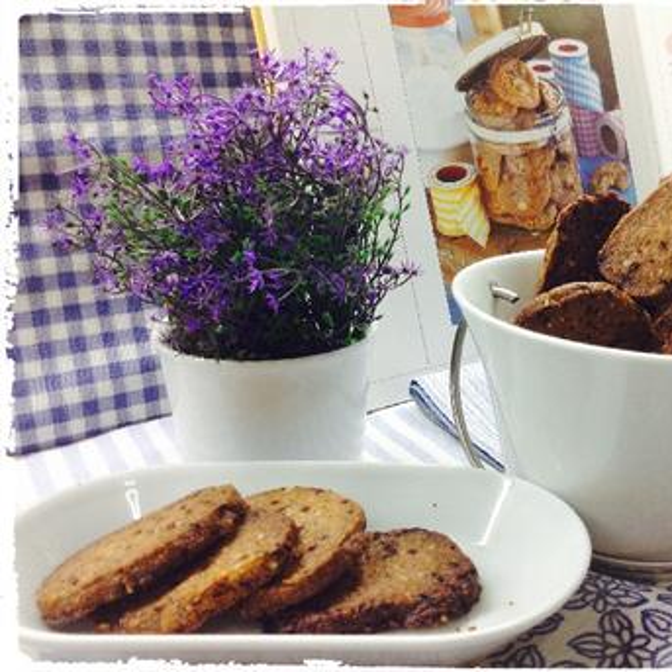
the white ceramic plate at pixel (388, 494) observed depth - 54.4 cm
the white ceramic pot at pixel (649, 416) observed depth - 48.2 cm
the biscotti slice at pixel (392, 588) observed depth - 47.4 cm
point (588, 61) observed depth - 78.3 cm
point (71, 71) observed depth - 67.8 cm
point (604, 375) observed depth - 48.2 cm
